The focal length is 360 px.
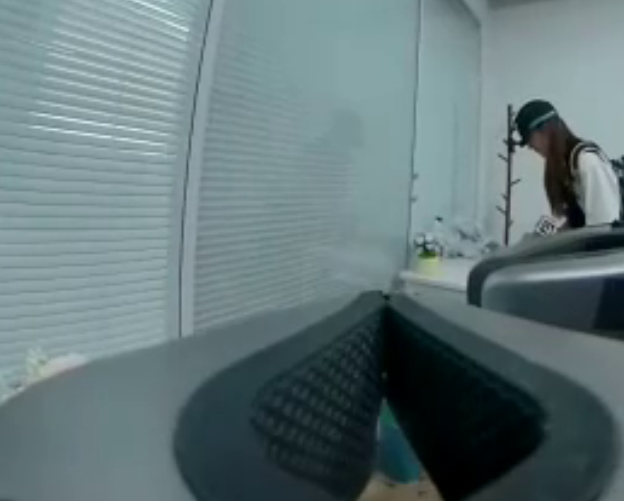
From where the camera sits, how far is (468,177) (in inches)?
84.92

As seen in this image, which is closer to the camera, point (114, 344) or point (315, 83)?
point (114, 344)

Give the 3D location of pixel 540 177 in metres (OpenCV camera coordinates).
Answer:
(1.567, -0.413, 2.196)

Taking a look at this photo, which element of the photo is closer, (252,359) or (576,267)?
(252,359)

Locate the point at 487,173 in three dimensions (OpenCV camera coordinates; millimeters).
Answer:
(1242, -495, 2377)

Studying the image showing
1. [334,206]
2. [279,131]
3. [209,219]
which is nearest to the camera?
[209,219]

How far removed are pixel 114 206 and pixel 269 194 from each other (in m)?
0.400

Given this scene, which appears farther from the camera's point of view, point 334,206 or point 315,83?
point 334,206

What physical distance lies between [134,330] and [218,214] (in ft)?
1.044

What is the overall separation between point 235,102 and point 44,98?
1.394 ft

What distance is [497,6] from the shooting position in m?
2.113

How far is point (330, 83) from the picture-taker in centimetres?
107.2

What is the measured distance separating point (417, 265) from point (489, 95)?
1.567 m

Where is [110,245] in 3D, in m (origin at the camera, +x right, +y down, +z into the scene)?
(-0.404, 0.010, 0.731)

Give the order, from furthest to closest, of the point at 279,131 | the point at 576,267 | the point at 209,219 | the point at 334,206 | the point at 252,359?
1. the point at 334,206
2. the point at 279,131
3. the point at 209,219
4. the point at 576,267
5. the point at 252,359

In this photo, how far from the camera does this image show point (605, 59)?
1.742 m

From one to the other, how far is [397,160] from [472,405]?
1.474 m

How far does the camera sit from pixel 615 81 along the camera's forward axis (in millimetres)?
1739

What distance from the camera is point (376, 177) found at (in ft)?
4.471

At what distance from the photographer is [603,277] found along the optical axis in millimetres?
99

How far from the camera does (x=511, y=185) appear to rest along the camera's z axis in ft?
7.507

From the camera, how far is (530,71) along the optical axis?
81.41 inches

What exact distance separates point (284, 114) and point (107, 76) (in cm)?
47.7
